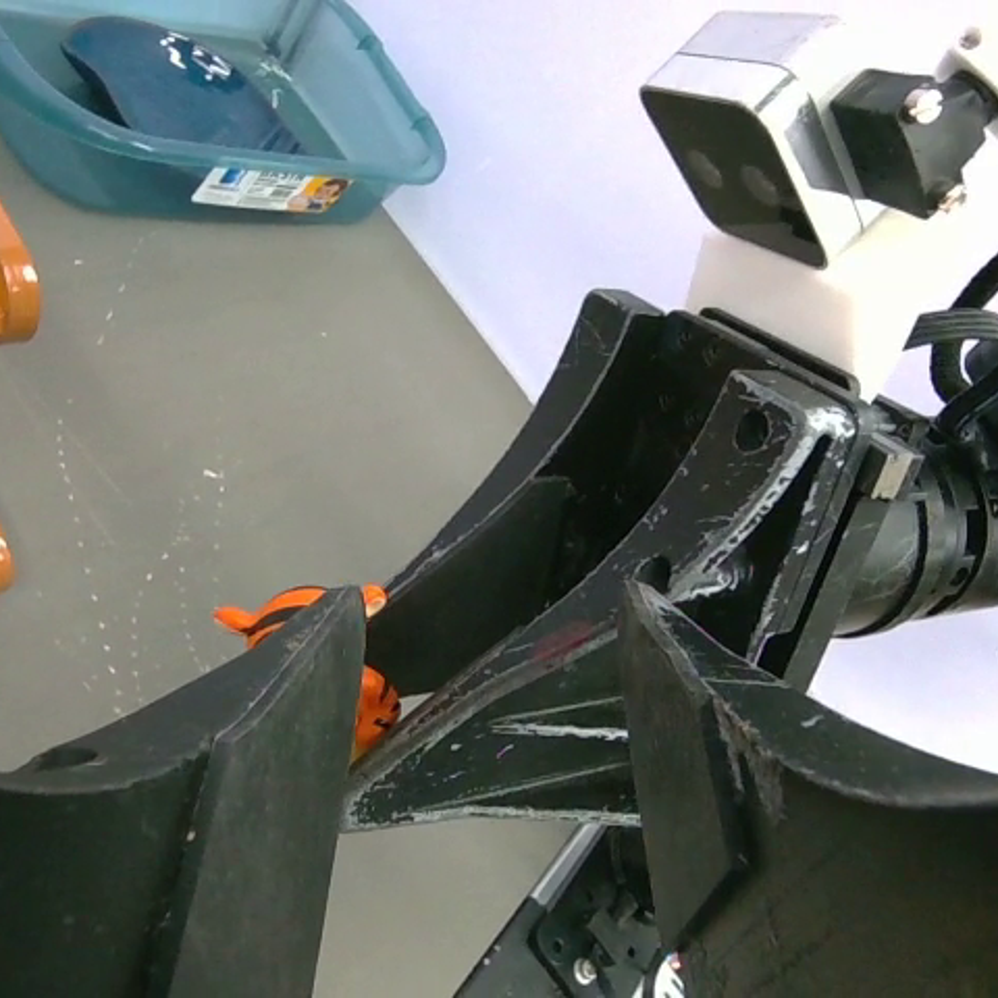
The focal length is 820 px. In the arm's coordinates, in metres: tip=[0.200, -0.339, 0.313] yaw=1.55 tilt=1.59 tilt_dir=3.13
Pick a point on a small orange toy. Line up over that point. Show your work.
Small orange toy: at (377, 707)
Going straight down, the gripper lands at: (378, 690)
Error right in the image ≈ -0.001 m
Error up in the image ≈ -0.004 m
Image right, in the arm's axes = (cos(yaw), sin(yaw)) = (cos(1.55), sin(1.55)) = (0.021, 1.000)
Image up, in the arm's axes = (-sin(yaw), cos(yaw)) = (-1.000, 0.021)
Move = error right × image right + error up × image up = -0.001 × (0.021, 1.000) + (-0.004) × (-1.000, 0.021) = (0.004, -0.001) m
Goal = tip + move = (0.200, -0.339) + (0.004, -0.001) = (0.204, -0.340) m
Length of the move = √(0.004² + (-0.001)²) = 0.004 m
Already lined up (within 0.02 m)? 0.004 < 0.02, so yes
